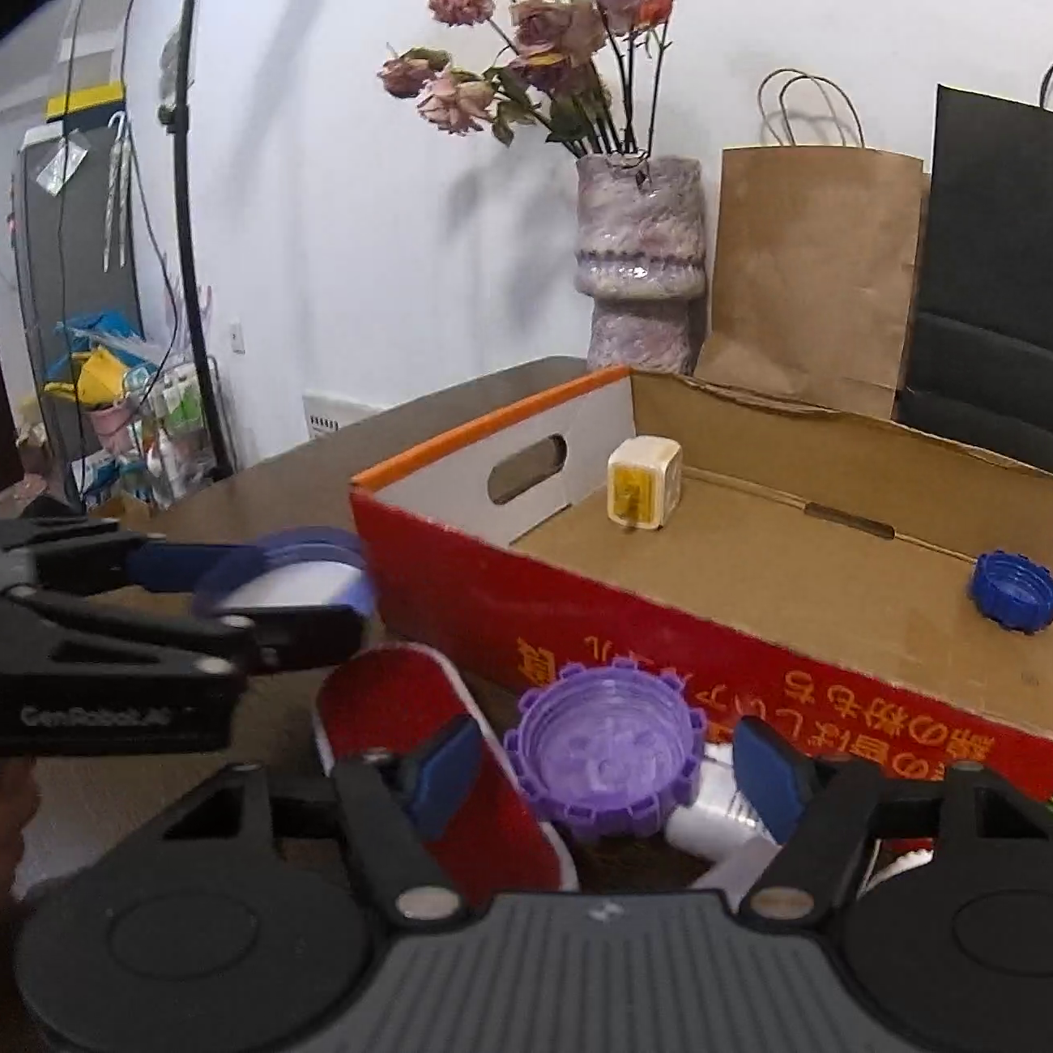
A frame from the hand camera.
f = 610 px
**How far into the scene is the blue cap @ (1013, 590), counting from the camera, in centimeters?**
26.3 cm.

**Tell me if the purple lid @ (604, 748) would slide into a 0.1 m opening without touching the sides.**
Yes.

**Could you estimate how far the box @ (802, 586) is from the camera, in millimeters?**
298 mm.

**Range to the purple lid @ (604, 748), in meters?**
0.157 m.

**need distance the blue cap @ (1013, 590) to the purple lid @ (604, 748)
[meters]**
0.239 m.

